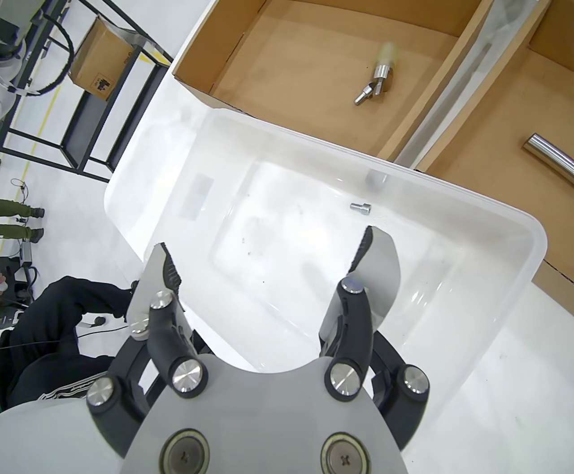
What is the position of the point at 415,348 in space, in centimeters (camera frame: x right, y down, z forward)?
(14.8, 12.4, 21.2)

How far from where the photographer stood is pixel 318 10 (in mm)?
289

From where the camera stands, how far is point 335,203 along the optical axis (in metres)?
0.262

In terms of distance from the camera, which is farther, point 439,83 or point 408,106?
point 408,106

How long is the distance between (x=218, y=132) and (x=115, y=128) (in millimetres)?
1744

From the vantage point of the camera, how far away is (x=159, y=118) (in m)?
0.403

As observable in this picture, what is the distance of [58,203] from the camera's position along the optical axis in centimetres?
193.2

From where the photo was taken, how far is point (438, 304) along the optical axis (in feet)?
0.684

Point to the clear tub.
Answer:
[535, 238]

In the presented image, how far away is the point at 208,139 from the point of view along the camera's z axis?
0.350 m

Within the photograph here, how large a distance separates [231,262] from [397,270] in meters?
0.256

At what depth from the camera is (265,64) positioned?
313mm

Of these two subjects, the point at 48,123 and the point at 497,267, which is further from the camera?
the point at 48,123

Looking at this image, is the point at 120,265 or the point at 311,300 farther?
the point at 120,265

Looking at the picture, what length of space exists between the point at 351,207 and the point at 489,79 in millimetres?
164

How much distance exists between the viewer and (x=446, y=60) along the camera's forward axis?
0.554 ft

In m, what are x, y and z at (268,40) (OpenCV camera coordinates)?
(-0.007, -0.288, 0.315)

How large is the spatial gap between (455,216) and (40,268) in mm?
2992
